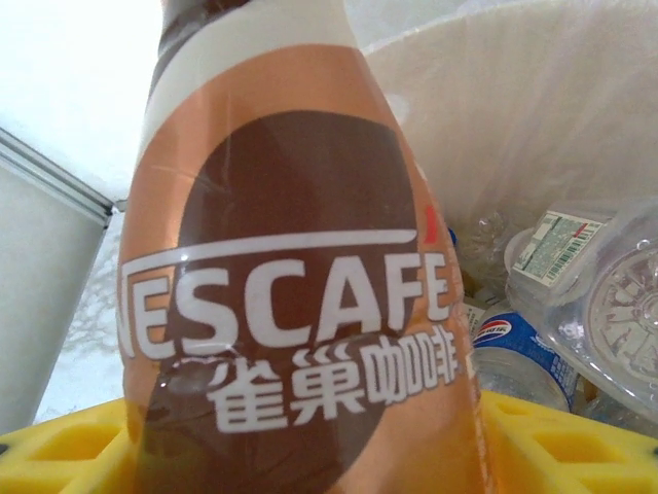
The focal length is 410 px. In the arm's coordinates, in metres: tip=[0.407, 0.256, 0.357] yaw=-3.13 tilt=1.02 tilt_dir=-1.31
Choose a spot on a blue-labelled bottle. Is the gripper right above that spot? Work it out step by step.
Blue-labelled bottle: pixel (519, 338)
Spot straight below the gripper: (331, 406)
Offset right in the image ≈ 0.050 m
Offset up in the image ≈ 0.047 m
Image right, in the arm's axes = (cos(yaw), sin(yaw)) = (cos(-3.13), sin(-3.13)) = (-1.000, -0.012)
Image up, in the arm's axes = (-sin(yaw), cos(yaw)) = (0.012, -1.000)
Move = offset right × image right + offset up × image up = 0.050 × (-1.000, -0.012) + 0.047 × (0.012, -1.000) = (-0.049, -0.048) m
New position = tip + move = (0.407, 0.256) + (-0.049, -0.048) = (0.358, 0.208) m
Distance to move = √((-0.049)² + (-0.048)²) = 0.069 m
Lined up (within 0.02 m)? 0.069 ≥ 0.02, so no
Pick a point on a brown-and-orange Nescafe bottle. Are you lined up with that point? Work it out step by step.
Brown-and-orange Nescafe bottle: pixel (298, 310)
Spot straight below the gripper: (331, 406)
Offset right in the image ≈ 0.014 m (measured in the arm's xy plane; from this camera angle, the point appears left of the landing spot)
Offset up in the image ≈ 0.004 m
Image right, in the arm's axes = (cos(yaw), sin(yaw)) = (cos(-3.13), sin(-3.13)) = (-1.000, -0.012)
Image up, in the arm's axes = (-sin(yaw), cos(yaw)) = (0.012, -1.000)
Move = offset right × image right + offset up × image up = 0.014 × (-1.000, -0.012) + 0.004 × (0.012, -1.000) = (-0.014, -0.004) m
New position = tip + move = (0.407, 0.256) + (-0.014, -0.004) = (0.393, 0.252) m
Distance to move = √((-0.014)² + (-0.004)²) = 0.015 m
Lined up (within 0.02 m)? 0.015 < 0.02, so yes
